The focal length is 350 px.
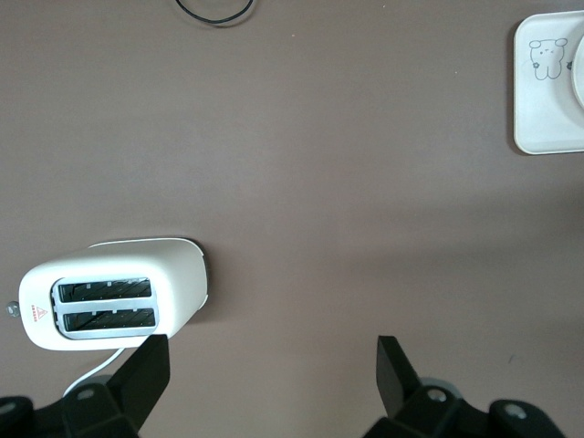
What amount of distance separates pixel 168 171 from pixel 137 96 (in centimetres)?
13.5

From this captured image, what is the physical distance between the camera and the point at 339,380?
0.642 meters

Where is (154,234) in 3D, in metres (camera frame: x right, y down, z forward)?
(-0.247, 0.020, 0.622)

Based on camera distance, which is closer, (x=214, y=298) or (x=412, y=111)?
(x=412, y=111)

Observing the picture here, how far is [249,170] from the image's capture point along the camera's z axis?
60.6cm

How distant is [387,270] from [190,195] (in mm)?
367

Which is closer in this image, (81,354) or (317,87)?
(317,87)

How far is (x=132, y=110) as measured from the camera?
1.967 ft

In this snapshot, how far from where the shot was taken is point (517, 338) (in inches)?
24.67

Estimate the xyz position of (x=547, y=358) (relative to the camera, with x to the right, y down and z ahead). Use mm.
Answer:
(453, 243, 629)

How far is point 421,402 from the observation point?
0.101m

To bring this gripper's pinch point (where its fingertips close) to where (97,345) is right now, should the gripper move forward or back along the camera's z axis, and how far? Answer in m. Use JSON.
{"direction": "forward", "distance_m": 0.331}

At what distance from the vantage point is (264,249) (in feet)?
2.035

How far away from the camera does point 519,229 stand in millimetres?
606

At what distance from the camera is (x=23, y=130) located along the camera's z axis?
607mm

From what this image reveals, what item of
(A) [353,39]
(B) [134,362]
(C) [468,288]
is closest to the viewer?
(B) [134,362]

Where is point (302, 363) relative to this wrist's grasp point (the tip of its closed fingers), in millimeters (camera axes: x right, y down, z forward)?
(24, 193, 477)

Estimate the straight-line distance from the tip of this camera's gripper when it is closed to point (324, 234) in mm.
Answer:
457

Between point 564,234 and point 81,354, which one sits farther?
point 81,354

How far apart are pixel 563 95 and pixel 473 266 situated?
317 mm

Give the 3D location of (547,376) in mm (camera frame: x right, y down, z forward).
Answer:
(457, 277, 633)

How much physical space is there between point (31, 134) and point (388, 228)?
0.639 meters

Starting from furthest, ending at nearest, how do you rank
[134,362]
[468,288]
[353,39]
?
[468,288]
[353,39]
[134,362]

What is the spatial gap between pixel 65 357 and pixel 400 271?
0.633m

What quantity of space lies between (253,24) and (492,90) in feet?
1.350

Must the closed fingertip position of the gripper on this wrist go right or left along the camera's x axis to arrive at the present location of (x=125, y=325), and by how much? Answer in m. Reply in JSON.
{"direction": "left", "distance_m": 0.232}

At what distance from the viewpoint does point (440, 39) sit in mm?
576
